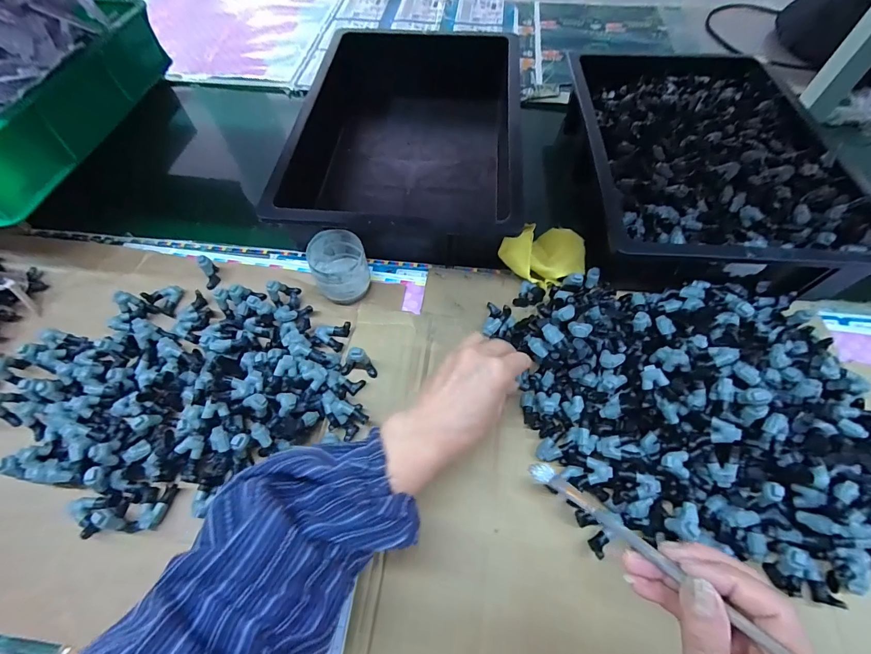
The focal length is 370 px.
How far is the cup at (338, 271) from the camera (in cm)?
45.2
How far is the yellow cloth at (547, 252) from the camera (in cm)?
46.5
